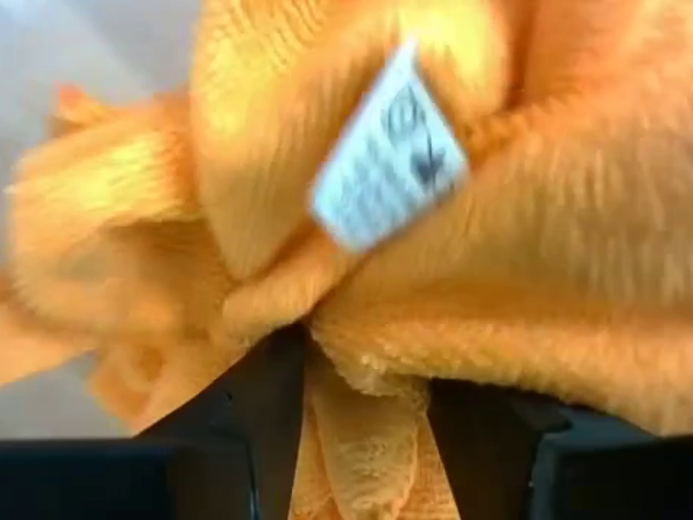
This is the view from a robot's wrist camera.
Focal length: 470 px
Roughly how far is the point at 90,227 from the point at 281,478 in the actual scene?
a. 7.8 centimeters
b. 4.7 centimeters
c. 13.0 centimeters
a
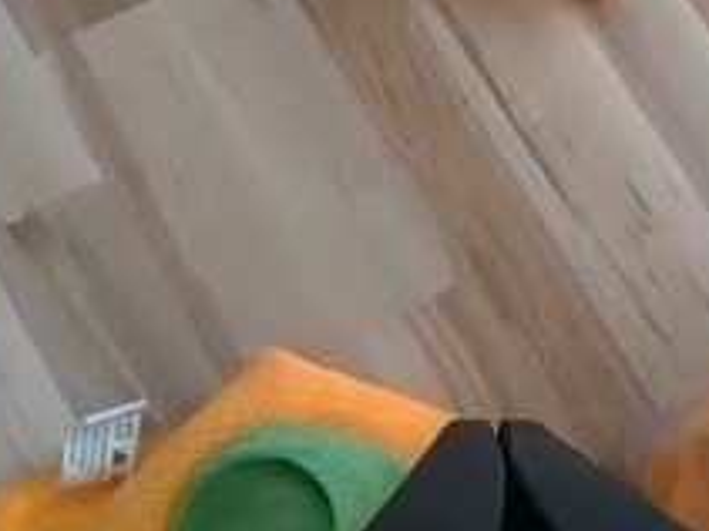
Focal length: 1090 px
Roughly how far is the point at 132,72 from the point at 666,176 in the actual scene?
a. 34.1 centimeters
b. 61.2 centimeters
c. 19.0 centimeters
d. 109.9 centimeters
c
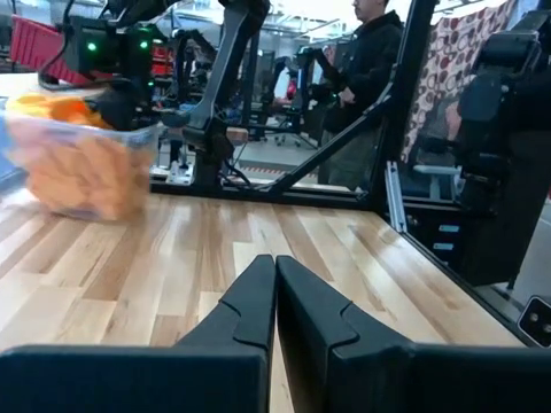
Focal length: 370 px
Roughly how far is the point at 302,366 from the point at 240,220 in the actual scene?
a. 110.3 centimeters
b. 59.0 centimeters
b
